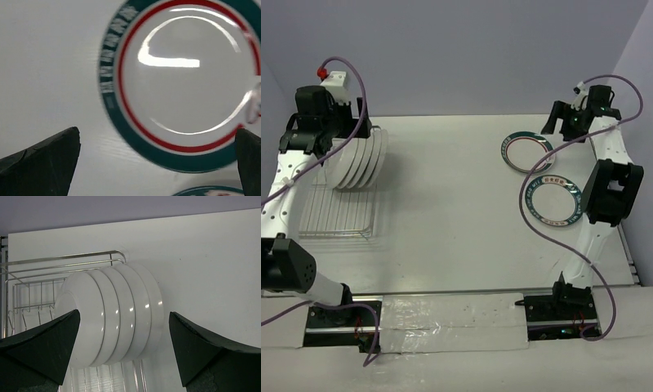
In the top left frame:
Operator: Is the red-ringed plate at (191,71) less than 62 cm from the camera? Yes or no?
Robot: yes
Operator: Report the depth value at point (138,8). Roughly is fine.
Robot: roughly 29 cm
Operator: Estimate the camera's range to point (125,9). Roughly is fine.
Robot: roughly 29 cm
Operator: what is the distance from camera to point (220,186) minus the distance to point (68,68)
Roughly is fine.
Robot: roughly -10 cm
